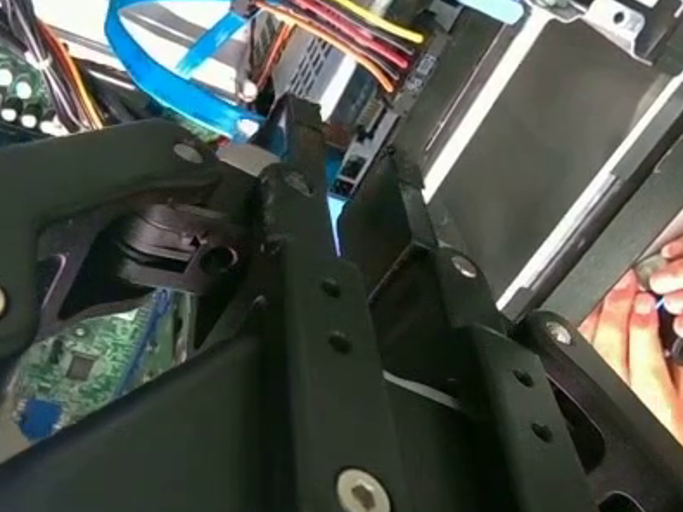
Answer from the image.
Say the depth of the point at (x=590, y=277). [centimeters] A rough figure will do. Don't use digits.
Twenty-two centimetres

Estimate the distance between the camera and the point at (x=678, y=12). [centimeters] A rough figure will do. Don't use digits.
Seventeen centimetres

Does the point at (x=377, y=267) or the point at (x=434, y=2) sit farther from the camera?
The point at (x=434, y=2)

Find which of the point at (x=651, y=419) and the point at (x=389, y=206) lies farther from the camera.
The point at (x=389, y=206)

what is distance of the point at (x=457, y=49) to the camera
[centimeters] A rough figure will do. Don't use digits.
Eighteen centimetres

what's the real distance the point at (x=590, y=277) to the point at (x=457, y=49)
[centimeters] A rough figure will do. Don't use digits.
Eight centimetres

